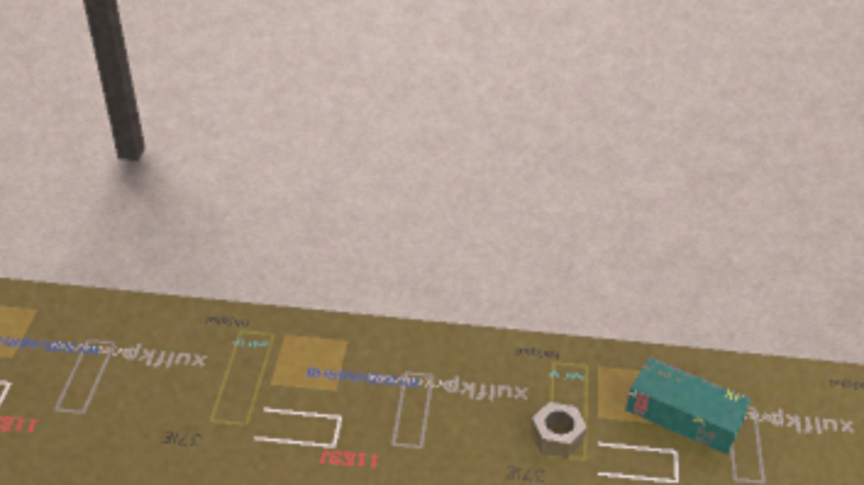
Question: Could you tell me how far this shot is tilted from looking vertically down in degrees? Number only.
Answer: 48

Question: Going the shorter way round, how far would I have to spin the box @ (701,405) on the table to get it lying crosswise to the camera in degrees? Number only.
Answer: 30

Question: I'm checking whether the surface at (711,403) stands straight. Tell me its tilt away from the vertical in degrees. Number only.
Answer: 90

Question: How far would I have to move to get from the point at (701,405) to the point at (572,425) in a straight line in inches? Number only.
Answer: 4

